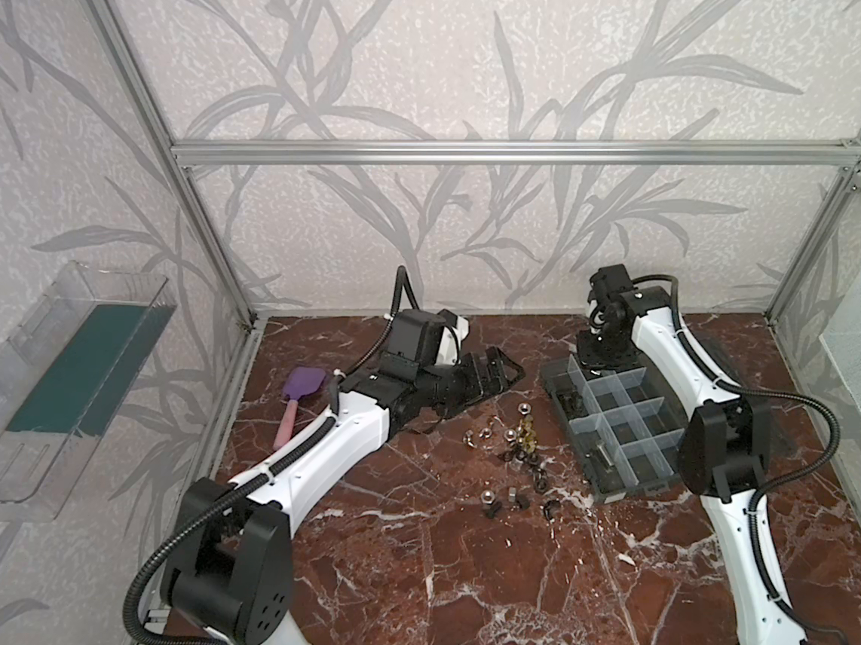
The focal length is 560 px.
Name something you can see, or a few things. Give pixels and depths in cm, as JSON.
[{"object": "brass wing nut", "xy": [529, 439], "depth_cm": 102.4}]
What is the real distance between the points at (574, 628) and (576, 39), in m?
0.893
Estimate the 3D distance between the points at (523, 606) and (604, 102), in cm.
82.2
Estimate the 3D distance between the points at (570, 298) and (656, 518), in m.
0.526
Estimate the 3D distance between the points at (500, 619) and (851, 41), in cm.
103.5
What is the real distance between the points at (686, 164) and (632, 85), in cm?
19.5
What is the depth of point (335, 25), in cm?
83.2
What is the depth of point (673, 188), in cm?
105.2
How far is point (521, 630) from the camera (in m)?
0.820
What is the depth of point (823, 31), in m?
0.845
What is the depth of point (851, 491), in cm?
102.1
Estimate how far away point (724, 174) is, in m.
1.033
